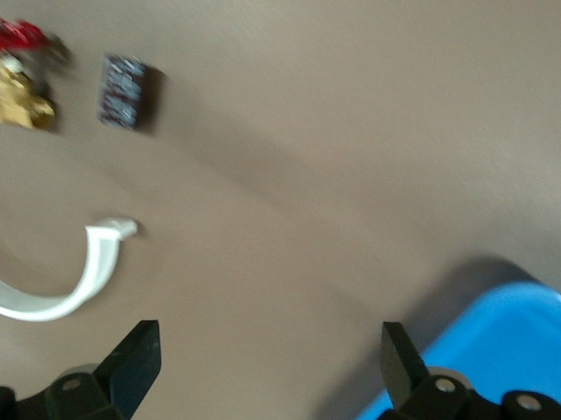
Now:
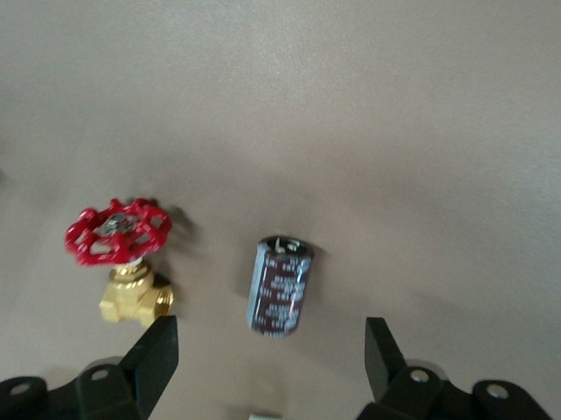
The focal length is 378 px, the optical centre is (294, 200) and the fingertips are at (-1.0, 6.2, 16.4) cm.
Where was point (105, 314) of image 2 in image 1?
out of view
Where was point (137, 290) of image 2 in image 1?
[15, 91]
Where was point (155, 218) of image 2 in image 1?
[32, 33]
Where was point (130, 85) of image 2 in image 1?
out of view
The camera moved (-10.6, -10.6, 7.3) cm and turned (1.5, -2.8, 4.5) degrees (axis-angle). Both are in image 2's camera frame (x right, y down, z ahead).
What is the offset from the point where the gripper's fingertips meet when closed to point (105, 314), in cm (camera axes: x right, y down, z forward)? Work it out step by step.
Same point in image 1: out of view, so can't triangulate
Depth ≈ 21.7 cm
Right of the camera ≈ -11.0 cm
Down from the camera ≈ 6.7 cm
From the fingertips = (right, down, depth) − fingertips = (-11.0, 6.7, 21.7) − (-1.0, 6.2, 16.4) = (-10.0, 0.5, 5.3) cm
Would the fingertips close on that exact spot? no
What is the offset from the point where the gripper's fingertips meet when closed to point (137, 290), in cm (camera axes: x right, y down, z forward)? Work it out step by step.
Same point in image 1: (15, 91)
Lens distortion: small
Corrected for the turn = (15, 91) rotated by (-1.5, 2.8, -4.5) degrees = (37, 126)
Disparity in y = 126 − 290 = -164 px
Pixels from centre = 126 − 200 = -74 px
Depth = (focal length × move down − pixels from centre × move ahead) ÷ disparity = (378 × (-10.6) − (-74) × 7.3) ÷ (-164) = (-4006.8 − (-540.2)) ÷ (-164) = -3466.6 ÷ (-164) = 21.1 cm
Right of the camera = (x − centre x) × depth ÷ focal length = (137 − 294) × 21.1 ÷ 378 = -8.8 cm
Down from the camera = (y − centre y) × depth ÷ focal length = (290 − 200) × 21.1 ÷ 378 = 5.0 cm
From the fingertips = (right, down, depth) − fingertips = (-8.8, 5.0, 21.1) − (-1.0, 6.2, 16.4) = (-7.8, -1.2, 4.7) cm
Would the fingertips close on that exact spot? no
